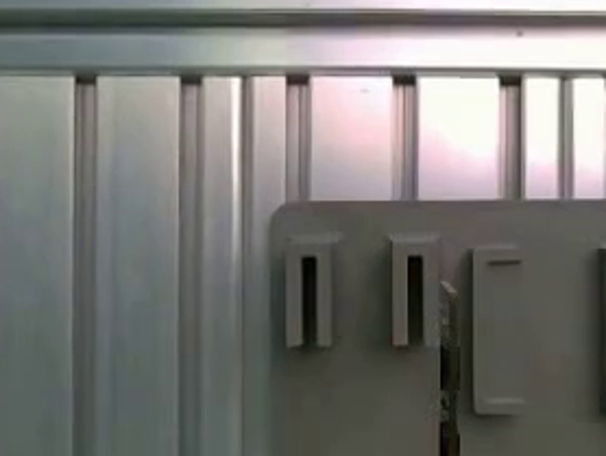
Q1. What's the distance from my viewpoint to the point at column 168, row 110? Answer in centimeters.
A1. 32.6 centimeters

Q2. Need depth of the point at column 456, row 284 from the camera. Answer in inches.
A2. 12.1 inches

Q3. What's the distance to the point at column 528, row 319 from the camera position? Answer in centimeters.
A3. 30.7 centimeters

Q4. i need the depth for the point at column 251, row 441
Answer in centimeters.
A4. 32.2 centimeters

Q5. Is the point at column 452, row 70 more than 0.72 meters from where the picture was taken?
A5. nope

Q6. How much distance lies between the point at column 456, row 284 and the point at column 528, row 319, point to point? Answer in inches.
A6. 1.2 inches

